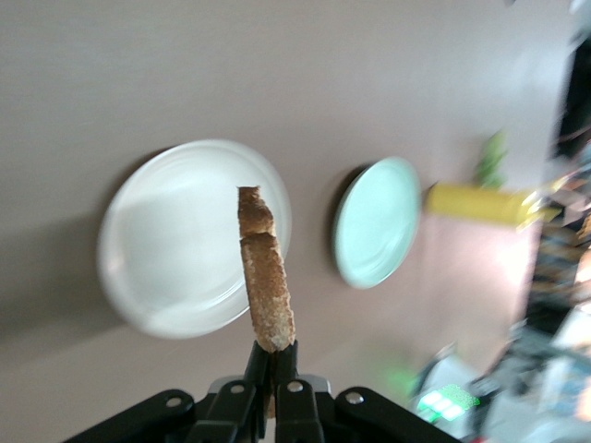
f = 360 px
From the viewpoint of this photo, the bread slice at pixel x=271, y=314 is 147mm away.
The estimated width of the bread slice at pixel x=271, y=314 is 17mm.
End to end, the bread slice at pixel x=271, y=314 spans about 78mm.
